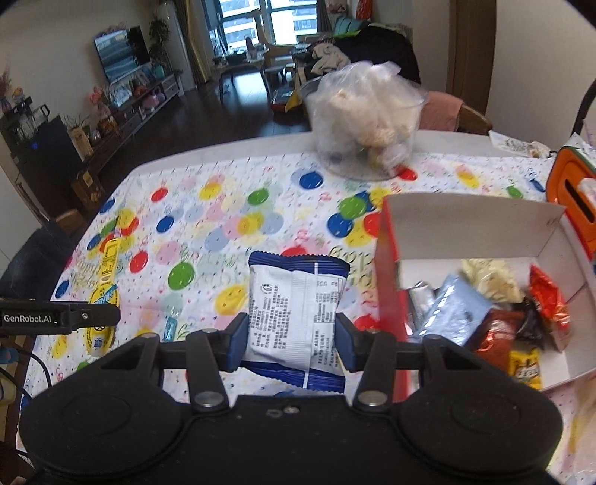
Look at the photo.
Please report the distance between the lens and the blue wrapped candy at column 170, row 324. Use centimetres. ~33.9 centimetres
Tell me if the point at column 325, row 21 is beyond 700 centimetres from the camera. no
Judging from the image, how far is the white-and-blue snack packet at column 298, row 310 from the point at column 521, row 203? Use centimetres. ~31.4 centimetres
What's the depth of the red snack box at column 473, row 239 in this frame? Use centimetres. ~30.7 centimetres
Tell me the distance between the camera and the white-and-blue snack packet at column 298, row 310. Use centimetres. ~14.0 centimetres
Depth to the point at column 244, row 293, please. Use centimetres. ~35.7 centimetres
Can you tell if the point at column 426, row 120 is closer to the camera than the point at column 388, row 105? no
Ranking the point at column 521, row 203 and the point at column 137, row 42 by distance from the camera, which comes out farther? the point at column 137, row 42
